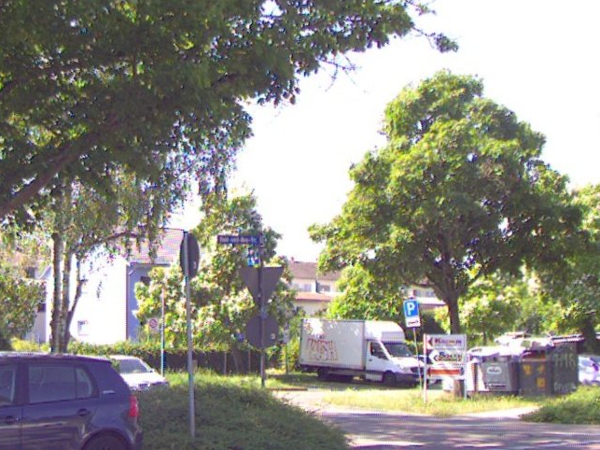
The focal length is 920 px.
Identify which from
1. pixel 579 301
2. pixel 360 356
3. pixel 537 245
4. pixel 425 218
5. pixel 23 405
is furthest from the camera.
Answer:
pixel 579 301

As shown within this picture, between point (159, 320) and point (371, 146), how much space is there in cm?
1475

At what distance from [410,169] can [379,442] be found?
12982 mm

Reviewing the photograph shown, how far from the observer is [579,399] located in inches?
918

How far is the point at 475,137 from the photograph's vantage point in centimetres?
2914

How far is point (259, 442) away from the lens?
1230cm

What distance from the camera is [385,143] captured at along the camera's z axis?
97.1 ft

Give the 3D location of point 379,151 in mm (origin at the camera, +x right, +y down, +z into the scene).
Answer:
(2223, -2067, 29483)

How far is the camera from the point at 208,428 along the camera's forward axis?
1228cm

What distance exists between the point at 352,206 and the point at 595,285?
134 feet

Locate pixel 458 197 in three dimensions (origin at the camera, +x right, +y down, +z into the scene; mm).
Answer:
(5005, -781, 32730)

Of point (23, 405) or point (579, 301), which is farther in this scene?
point (579, 301)

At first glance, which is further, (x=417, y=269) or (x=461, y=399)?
(x=417, y=269)

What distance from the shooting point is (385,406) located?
24.4 meters

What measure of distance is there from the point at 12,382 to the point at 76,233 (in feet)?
42.1

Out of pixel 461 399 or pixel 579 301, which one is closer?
pixel 461 399

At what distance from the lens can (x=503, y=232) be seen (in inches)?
1268

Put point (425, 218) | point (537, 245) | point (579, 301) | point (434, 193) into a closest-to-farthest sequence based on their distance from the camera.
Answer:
point (434, 193) < point (425, 218) < point (537, 245) < point (579, 301)

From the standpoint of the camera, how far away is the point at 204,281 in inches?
1732

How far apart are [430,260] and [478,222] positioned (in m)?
1.80

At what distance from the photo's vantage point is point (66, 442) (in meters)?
9.78

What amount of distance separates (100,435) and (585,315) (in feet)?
215

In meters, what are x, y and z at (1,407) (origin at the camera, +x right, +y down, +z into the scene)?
(-3.16, 1.86, 9.35)
